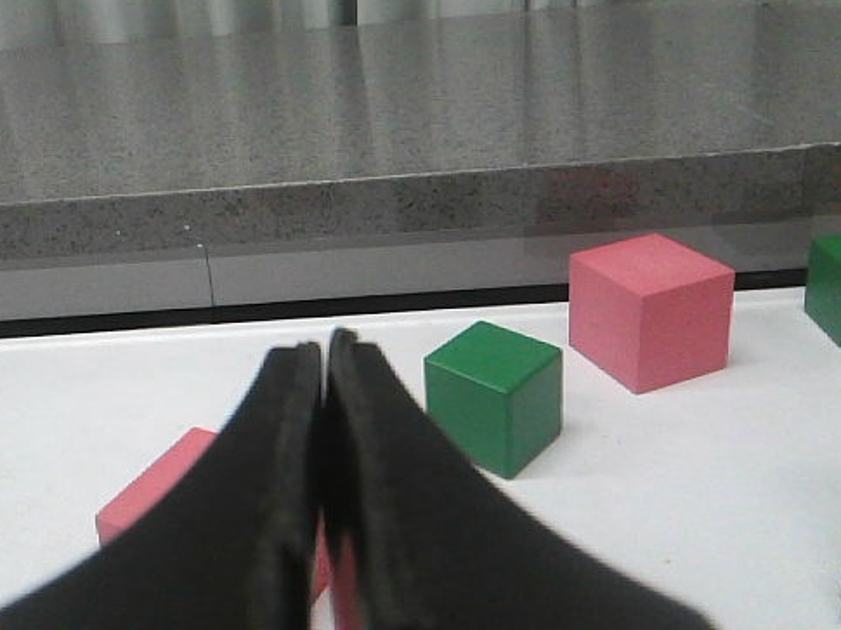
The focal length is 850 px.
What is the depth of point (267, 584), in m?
0.07
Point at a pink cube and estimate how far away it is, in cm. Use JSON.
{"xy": [651, 315], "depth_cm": 44.6}
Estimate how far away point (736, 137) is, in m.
0.55
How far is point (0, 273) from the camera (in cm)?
57.1
